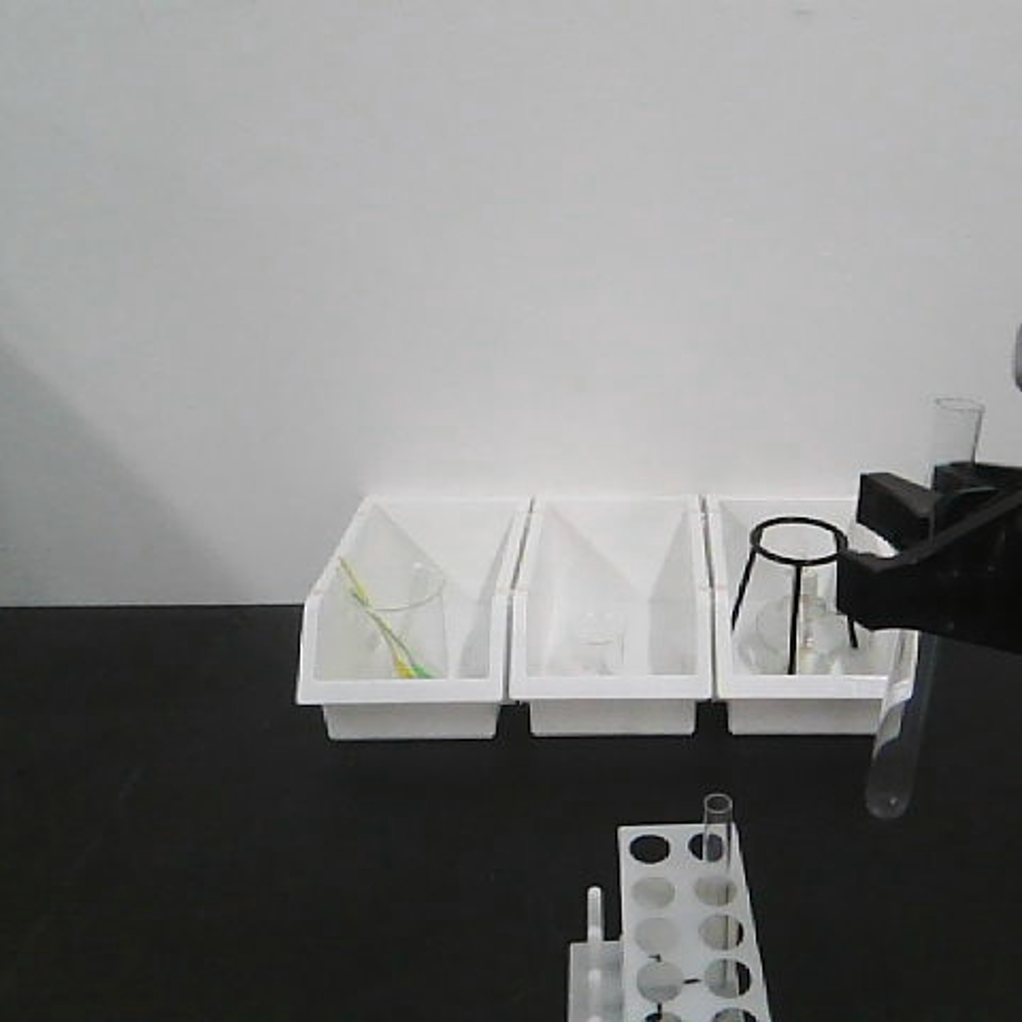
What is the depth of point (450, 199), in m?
0.870
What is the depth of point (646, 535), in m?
0.984
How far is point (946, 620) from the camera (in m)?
0.325
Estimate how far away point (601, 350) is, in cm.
92.2
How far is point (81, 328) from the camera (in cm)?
90.6
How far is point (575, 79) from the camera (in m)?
0.832
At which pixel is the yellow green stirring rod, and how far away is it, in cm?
(405, 658), 90.3 cm
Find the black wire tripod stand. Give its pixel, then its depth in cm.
(759, 550), 98.0 cm
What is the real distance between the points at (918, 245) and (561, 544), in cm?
41.7
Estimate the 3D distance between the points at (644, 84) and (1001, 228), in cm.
32.4
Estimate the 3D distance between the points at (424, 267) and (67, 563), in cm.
45.7
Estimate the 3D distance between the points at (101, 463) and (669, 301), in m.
0.540
